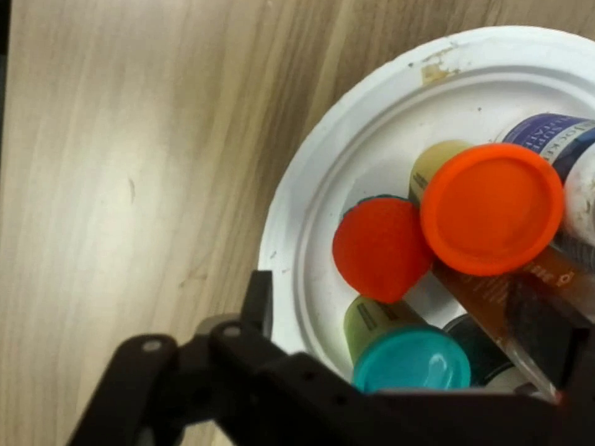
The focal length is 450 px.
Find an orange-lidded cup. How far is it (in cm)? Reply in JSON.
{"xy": [493, 210], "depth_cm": 16.9}
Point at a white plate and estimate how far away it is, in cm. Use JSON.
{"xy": [452, 111], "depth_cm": 20.9}
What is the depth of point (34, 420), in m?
0.24
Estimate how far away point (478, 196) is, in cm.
16.8
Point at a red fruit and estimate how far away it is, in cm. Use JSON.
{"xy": [382, 248], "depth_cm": 19.3}
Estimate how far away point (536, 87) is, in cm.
20.4
